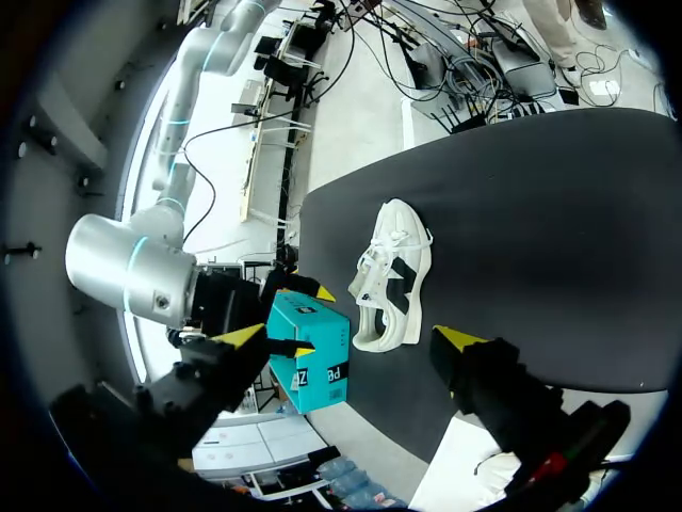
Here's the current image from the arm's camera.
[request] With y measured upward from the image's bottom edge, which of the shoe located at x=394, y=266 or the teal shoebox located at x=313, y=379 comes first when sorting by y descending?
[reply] the shoe
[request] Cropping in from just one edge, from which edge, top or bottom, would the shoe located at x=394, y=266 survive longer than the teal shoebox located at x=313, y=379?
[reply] bottom
